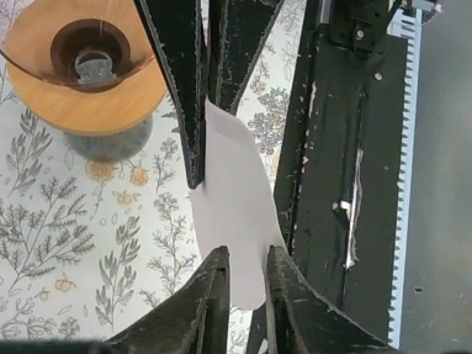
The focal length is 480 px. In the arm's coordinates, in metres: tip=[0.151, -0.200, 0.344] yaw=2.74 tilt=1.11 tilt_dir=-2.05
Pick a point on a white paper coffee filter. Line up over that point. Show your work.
White paper coffee filter: pixel (236, 209)
Where the gripper would land: (196, 300)
Error right in the picture ≈ -0.002 m
Error up in the picture ≈ 0.019 m
Picture right, in the arm's axes = (cos(yaw), sin(yaw)) = (cos(2.74), sin(2.74)) = (-0.920, 0.391)
Picture up, in the arm's axes = (-sin(yaw), cos(yaw)) = (-0.391, -0.920)
Move = error right × picture right + error up × picture up = -0.002 × (-0.920, 0.391) + 0.019 × (-0.391, -0.920) = (-0.006, -0.018) m
Target = tip + move = (0.151, -0.200) + (-0.006, -0.018) = (0.145, -0.218) m
Length of the move = √((-0.006)² + (-0.018)²) = 0.019 m
Lined up already (within 0.02 m)? 0.019 < 0.02, so yes
